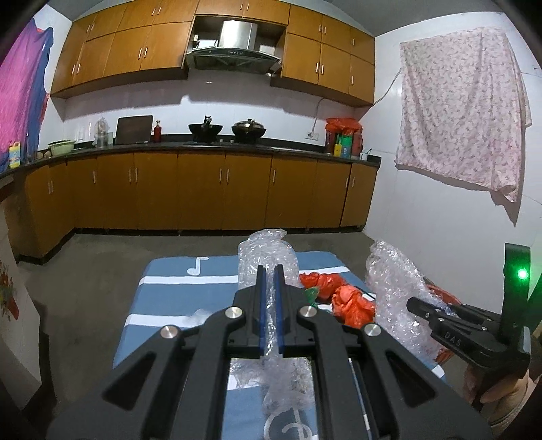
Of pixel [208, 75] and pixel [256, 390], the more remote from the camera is pixel [208, 75].
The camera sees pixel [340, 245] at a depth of 1.8 metres.
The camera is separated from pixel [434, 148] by 1.2 metres.
